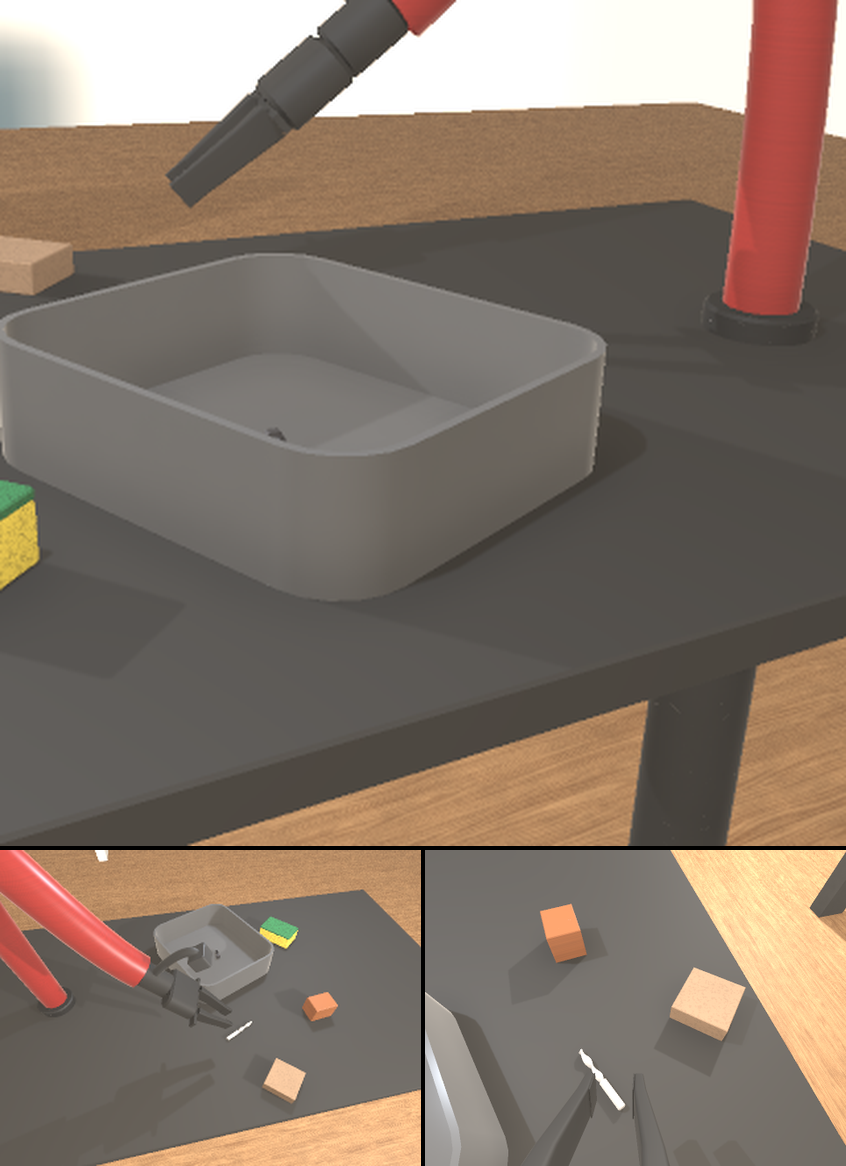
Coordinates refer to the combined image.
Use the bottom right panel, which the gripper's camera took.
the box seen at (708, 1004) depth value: 29.5 centimeters
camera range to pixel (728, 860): 168.7 centimeters
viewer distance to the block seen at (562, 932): 33.3 centimeters
